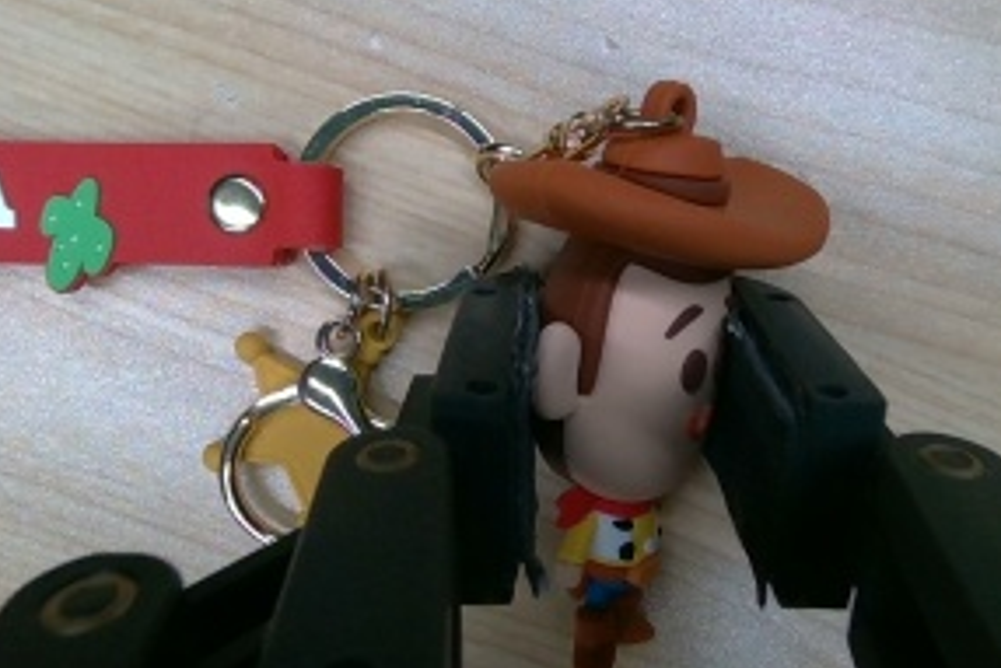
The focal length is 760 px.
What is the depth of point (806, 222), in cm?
7.7
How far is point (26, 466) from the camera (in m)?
0.108
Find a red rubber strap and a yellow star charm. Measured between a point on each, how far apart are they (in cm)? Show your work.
Red rubber strap: at (68, 204), depth ≈ 10.0 cm
Yellow star charm: at (278, 438), depth ≈ 10.7 cm
Gap across the image ≈ 4.1 cm
Depth gap = 10.7 − 10.0 = 0.7 cm
Total distance = √(gap across the image² + depth gap²) = √(4.1² + 0.7²) = 4.2 cm
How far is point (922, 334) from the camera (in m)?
0.112
